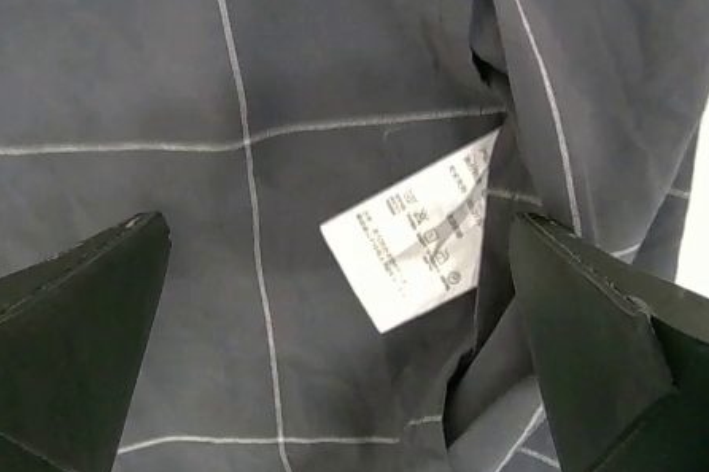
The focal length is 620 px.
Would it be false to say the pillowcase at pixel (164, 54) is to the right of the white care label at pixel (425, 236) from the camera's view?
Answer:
Yes
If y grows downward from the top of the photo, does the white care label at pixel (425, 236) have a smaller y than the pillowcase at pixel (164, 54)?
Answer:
No
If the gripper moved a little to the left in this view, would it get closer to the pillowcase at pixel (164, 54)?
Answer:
Yes
